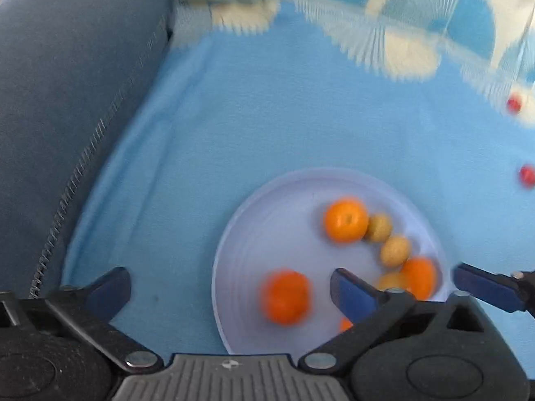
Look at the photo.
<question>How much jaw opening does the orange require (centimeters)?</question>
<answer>3.6</answer>
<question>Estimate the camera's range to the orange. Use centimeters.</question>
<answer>19.8</answer>
